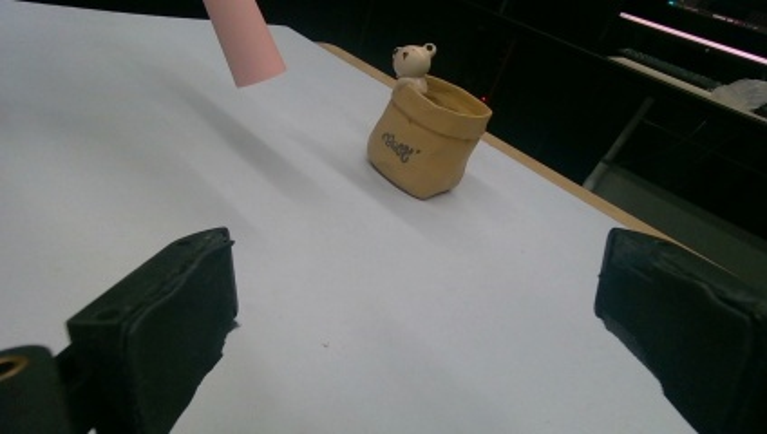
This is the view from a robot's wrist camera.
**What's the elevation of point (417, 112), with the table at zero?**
0.066 m.

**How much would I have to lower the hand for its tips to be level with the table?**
0.093 m.

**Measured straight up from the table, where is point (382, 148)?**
0.024 m.

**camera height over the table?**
0.157 m.

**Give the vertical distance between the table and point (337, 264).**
0.000 m.

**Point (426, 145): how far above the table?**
0.046 m.

